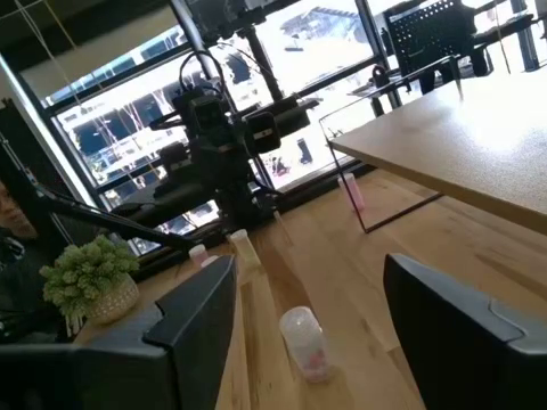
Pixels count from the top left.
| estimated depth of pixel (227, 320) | 9.3cm |
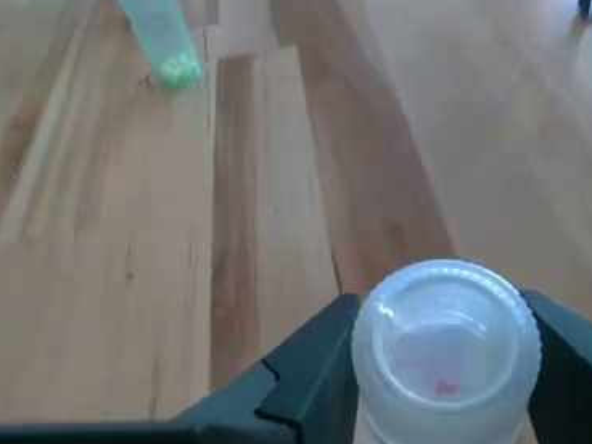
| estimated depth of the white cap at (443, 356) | 8.6cm |
